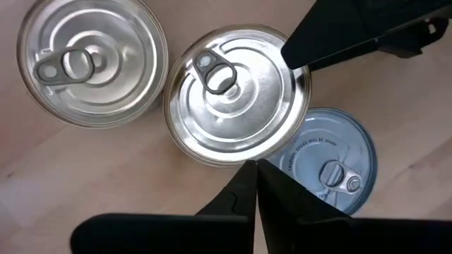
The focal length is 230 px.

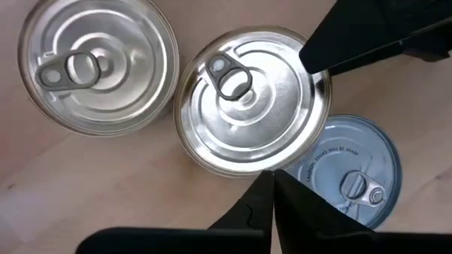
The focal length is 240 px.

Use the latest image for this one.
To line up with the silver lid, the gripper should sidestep left.
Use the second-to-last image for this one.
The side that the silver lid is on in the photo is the left.
